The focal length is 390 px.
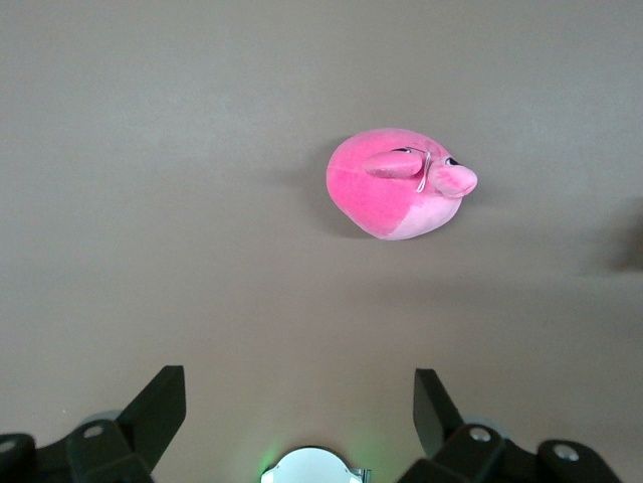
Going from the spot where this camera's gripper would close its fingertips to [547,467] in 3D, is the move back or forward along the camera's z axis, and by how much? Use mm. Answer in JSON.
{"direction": "back", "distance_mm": 71}

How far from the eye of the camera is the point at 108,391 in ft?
2.299

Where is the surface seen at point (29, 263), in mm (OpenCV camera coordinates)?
(-507, 30, 663)

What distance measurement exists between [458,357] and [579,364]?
197 millimetres

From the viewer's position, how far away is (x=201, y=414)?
2.287ft

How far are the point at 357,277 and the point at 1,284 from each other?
0.618m

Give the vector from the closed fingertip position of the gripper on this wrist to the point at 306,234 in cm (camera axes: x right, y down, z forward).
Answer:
(-1.8, -8.0, 46.2)

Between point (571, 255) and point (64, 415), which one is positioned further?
point (64, 415)

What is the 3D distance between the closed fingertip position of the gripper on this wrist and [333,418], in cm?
57.2

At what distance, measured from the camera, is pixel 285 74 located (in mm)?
584

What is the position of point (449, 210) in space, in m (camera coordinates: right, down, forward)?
(0.163, -0.046, 0.506)

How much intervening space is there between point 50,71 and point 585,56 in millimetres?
804

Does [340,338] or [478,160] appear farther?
[340,338]

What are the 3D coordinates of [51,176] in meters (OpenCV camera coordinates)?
(-0.447, -0.113, 0.633)

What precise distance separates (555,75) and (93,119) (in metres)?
0.705

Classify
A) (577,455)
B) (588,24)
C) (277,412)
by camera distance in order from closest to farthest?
(577,455)
(588,24)
(277,412)

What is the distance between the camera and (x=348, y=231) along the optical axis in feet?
2.039

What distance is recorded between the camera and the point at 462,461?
0.095 metres

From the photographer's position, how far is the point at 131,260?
2.137ft

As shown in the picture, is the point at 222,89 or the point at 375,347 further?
the point at 375,347

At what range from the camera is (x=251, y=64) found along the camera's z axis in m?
0.584

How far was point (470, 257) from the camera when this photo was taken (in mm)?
617

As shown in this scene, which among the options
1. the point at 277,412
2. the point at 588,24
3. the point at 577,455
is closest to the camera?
the point at 577,455

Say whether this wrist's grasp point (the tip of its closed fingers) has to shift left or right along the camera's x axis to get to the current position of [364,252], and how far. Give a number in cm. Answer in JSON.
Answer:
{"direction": "right", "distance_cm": 7.4}

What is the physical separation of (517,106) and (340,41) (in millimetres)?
280

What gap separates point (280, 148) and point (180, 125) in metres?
0.162

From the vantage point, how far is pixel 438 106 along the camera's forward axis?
1.901 ft
